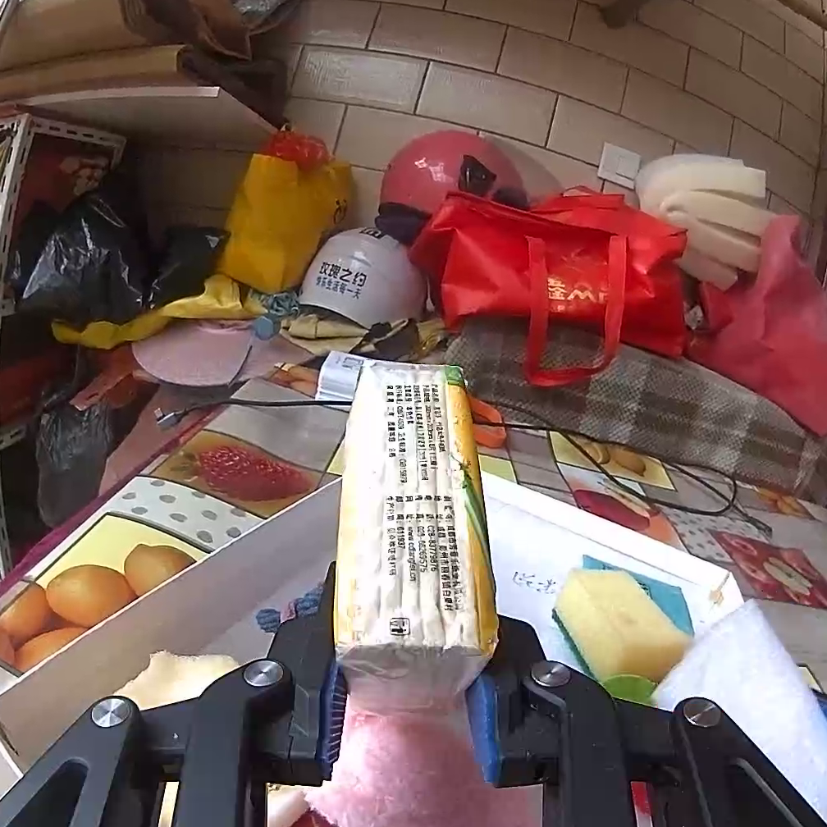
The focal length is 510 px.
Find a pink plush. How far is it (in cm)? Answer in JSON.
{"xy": [406, 791], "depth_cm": 9.7}
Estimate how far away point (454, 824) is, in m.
0.096
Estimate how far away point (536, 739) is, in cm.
6.7
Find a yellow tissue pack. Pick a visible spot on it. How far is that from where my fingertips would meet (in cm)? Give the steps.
Where the fingertips would meet: pixel (400, 591), depth ≈ 13.1 cm
Yellow tissue pack: pixel (415, 624), depth ≈ 7.8 cm
Forward = object depth - fingertip depth = 7.8 - 13.1 = -5.3 cm
Right of the fingertips ≈ 0.2 cm
Down from the fingertips ≈ -0.8 cm
Straight-line distance = √(forward² + right² + down²) = √((-5.3)² + 0.2² + (-0.8)²) = 5.4 cm
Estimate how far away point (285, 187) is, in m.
0.675
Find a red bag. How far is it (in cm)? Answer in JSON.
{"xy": [588, 262], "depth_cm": 62.9}
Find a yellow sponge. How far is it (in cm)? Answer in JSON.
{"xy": [611, 620], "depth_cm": 20.2}
